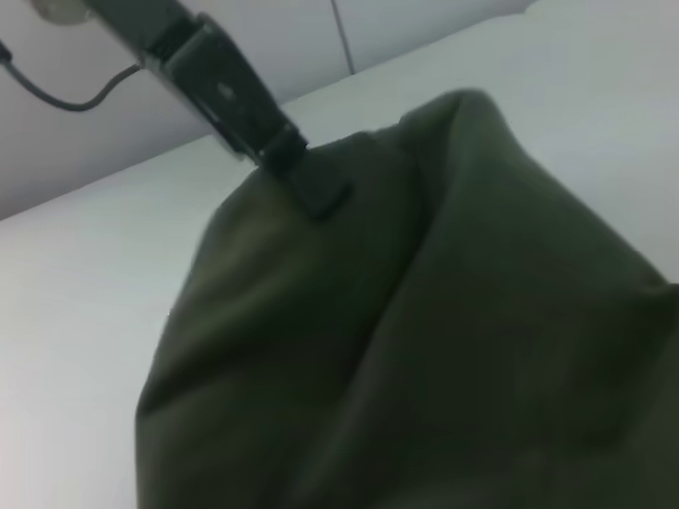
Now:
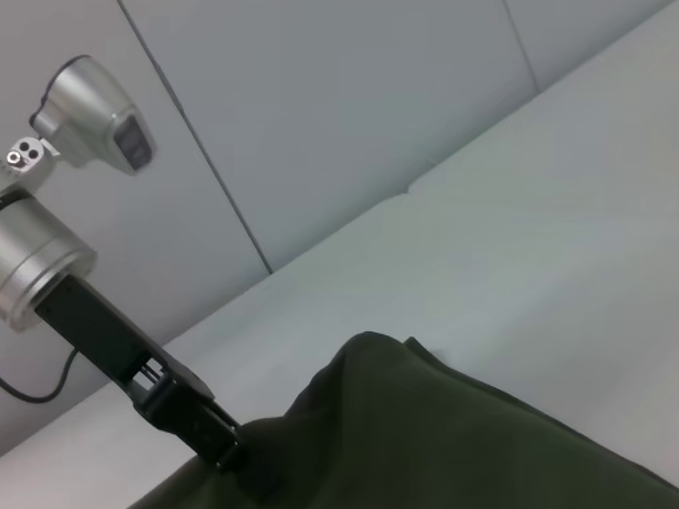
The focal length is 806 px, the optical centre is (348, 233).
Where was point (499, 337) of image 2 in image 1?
[621, 189]
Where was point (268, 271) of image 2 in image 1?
[350, 72]
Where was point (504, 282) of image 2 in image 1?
[633, 130]
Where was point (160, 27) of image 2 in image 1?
out of view
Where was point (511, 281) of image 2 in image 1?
[642, 130]
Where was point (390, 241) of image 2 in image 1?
[495, 63]
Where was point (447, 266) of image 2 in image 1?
[563, 101]
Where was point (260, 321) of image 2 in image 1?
[335, 122]
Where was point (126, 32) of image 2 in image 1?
out of view
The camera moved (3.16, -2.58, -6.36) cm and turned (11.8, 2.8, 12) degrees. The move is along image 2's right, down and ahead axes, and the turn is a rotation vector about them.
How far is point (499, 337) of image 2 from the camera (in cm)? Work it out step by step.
Same point in image 1: (621, 189)
Lens distortion: small
Corrected for the turn = (621, 189) rotated by (-11.8, -2.8, -12) degrees = (581, 303)
Disparity in x = 581 − 499 = 82 px
Pixels from centre = 581 − 348 = 233 px
Depth = (focal length × move right − pixels from centre × move ahead) ÷ disparity = (806 × 3.16 − 233 × (-6.36)) ÷ 82 = (2546.96 − (-1481.88)) ÷ 82 = 4028.84 ÷ 82 = 49.1 cm
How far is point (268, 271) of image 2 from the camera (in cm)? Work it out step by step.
Same point in image 1: (350, 72)
Lens distortion: small
Corrected for the turn = (350, 72) rotated by (-11.8, -2.8, -12) degrees = (295, 246)
Disparity in x = 295 − 268 = 27 px
Pixels from centre = 295 − 348 = -53 px
Depth = (focal length × move right − pixels from centre × move ahead) ÷ disparity = (806 × 3.16 − (-53) × (-6.36)) ÷ 27 = (2546.96 − 337.08) ÷ 27 = 2209.88 ÷ 27 = 81.8 cm
